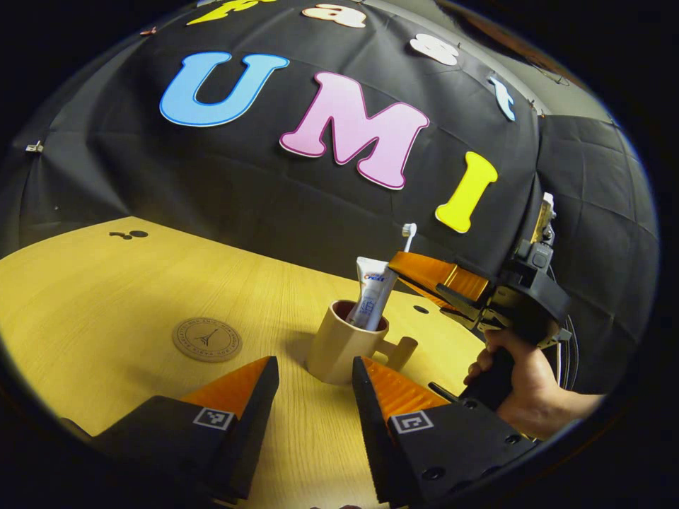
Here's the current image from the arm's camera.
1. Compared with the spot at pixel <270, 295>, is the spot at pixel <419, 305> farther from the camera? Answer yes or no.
Yes
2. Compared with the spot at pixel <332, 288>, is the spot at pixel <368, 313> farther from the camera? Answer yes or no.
No
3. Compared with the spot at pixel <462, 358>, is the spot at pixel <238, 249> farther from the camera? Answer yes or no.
Yes
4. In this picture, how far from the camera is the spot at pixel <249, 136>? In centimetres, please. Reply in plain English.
From where the picture was taken, the spot at pixel <249, 136> is about 45.4cm away.
